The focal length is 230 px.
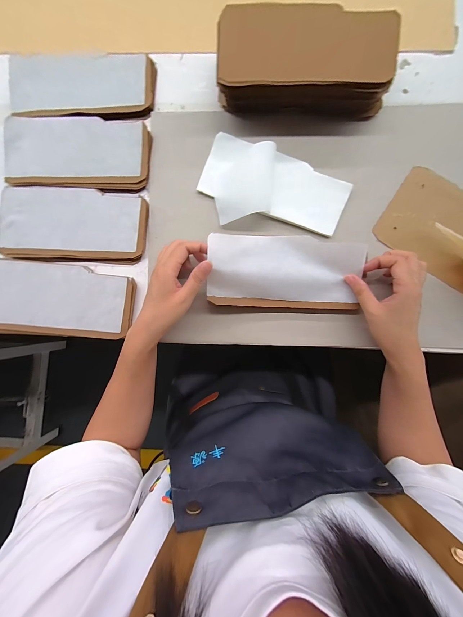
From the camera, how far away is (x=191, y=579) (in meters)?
0.169

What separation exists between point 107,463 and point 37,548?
0.087 meters

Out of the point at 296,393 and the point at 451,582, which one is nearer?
the point at 451,582

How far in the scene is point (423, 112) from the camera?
349mm

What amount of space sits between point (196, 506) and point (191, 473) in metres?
0.036

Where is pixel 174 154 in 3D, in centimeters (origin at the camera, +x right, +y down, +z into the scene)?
(-9.0, -24.1, 36.5)

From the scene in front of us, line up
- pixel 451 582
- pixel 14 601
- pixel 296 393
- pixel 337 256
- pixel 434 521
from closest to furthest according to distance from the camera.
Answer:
pixel 14 601 → pixel 451 582 → pixel 434 521 → pixel 337 256 → pixel 296 393

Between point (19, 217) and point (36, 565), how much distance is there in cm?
42.1

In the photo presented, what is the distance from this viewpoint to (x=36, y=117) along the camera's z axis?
36.1 centimetres

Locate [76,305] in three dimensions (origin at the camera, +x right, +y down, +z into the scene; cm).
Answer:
(-23.4, -0.4, 35.2)

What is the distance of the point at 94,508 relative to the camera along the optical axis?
21.6cm

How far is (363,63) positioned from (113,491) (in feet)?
1.952

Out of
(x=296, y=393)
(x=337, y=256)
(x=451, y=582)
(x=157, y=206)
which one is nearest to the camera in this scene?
(x=451, y=582)

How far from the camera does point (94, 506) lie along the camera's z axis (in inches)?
8.64

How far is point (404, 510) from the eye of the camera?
229 millimetres

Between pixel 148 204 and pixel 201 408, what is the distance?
1.176 feet

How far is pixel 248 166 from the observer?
33.5 cm

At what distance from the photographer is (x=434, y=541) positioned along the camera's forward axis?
0.204 metres

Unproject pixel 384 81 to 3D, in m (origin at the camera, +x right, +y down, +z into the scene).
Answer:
(0.194, -0.288, 0.296)

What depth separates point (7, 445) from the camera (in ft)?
3.210

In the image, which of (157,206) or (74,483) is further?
(157,206)

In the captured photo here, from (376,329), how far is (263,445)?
208 millimetres

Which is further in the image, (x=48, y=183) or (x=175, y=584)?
(x=48, y=183)
